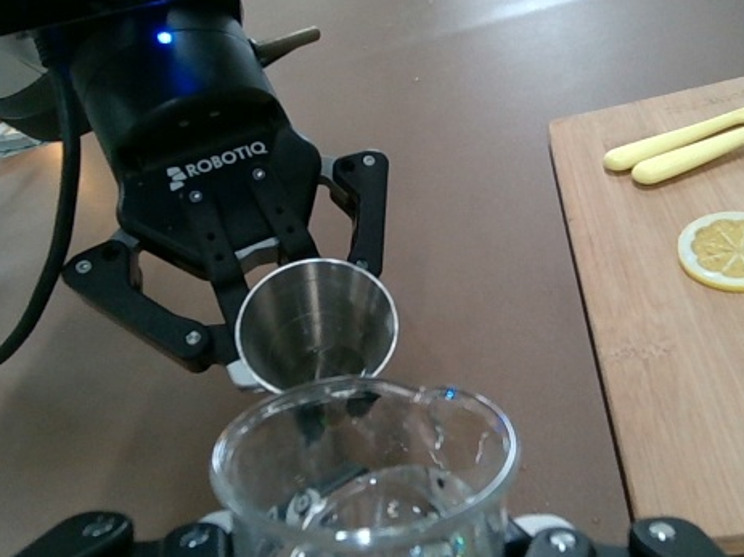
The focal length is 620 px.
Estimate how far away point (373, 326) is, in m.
0.200
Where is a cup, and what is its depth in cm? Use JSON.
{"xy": [360, 487], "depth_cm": 14.5}
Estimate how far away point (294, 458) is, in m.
0.146
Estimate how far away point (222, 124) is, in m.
0.225
